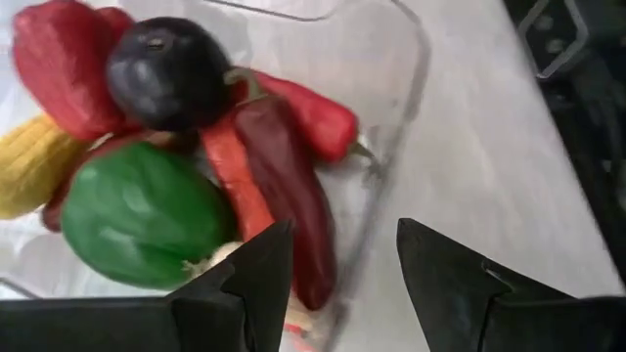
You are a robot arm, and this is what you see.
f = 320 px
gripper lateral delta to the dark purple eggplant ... left by 8.3cm
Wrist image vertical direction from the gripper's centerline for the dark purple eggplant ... up
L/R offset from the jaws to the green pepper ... left by 9.1cm
